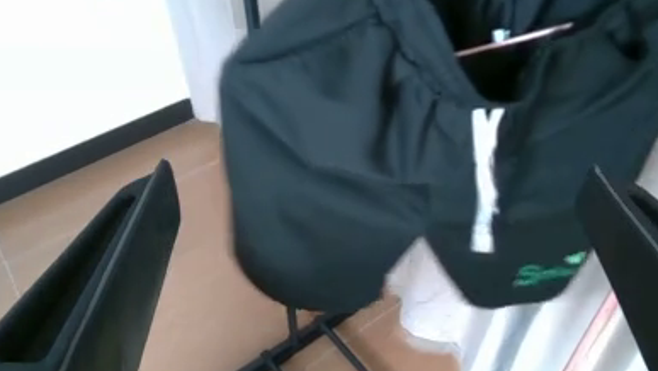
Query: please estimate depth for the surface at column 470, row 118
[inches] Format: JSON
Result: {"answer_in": 18.7}
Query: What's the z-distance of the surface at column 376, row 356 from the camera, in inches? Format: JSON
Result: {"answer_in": 53.3}
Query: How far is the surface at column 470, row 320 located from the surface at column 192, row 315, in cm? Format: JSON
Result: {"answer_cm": 72.8}
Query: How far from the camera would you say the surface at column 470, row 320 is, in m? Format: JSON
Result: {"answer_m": 1.201}
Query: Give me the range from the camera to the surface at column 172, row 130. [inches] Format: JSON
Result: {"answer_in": 80.6}
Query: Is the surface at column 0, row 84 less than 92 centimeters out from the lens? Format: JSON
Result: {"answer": false}
